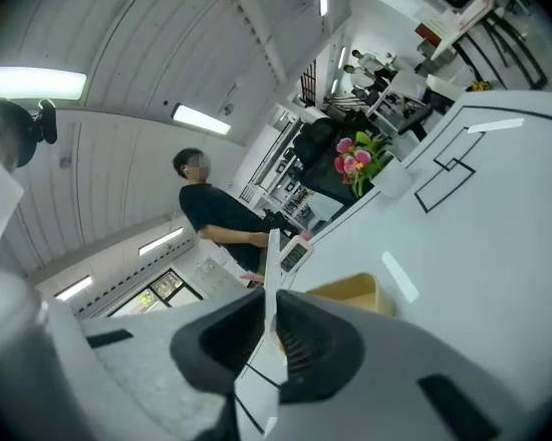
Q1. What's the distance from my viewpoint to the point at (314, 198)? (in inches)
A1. 97.0

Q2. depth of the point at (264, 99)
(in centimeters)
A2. 296.7

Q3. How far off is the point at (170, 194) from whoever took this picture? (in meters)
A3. 2.626

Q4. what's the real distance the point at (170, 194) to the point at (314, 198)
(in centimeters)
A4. 273.6

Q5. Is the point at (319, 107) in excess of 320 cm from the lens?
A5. yes

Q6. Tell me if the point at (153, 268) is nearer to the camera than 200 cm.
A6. no

